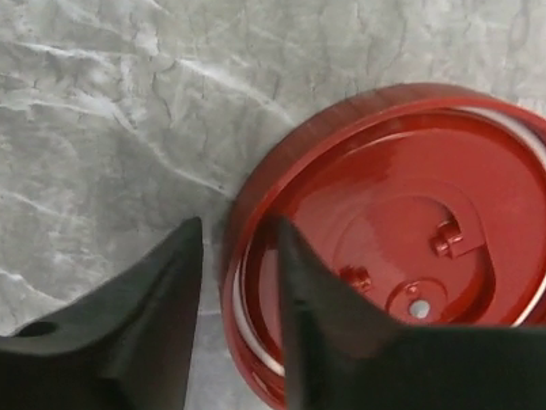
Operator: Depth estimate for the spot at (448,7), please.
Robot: Around 14.1 cm.
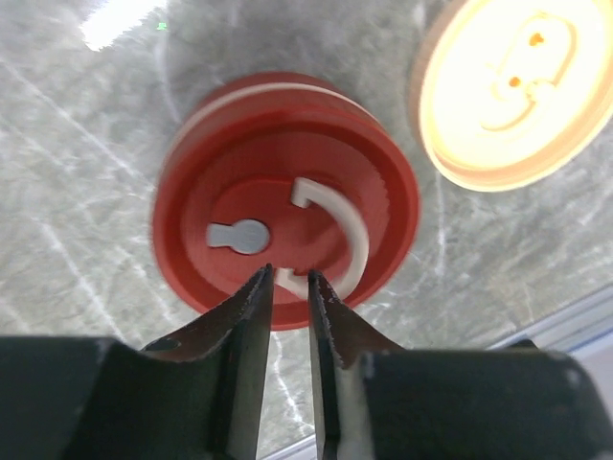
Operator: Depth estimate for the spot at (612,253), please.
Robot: Around 30.4 cm.
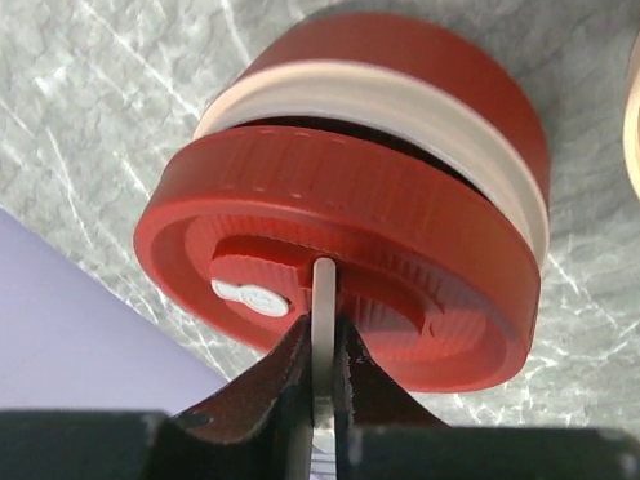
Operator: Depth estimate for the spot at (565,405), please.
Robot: Around 27.1 cm.
